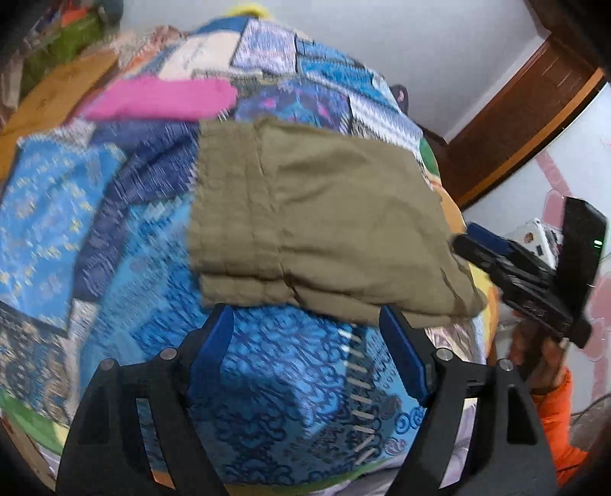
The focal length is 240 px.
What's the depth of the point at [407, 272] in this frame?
The point at [407, 272] lies at roughly 17.5 cm from the camera.
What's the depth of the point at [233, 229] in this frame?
The point at [233, 229] lies at roughly 14.9 cm from the camera.
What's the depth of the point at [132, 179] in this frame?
The point at [132, 179] lies at roughly 19.7 cm from the camera.
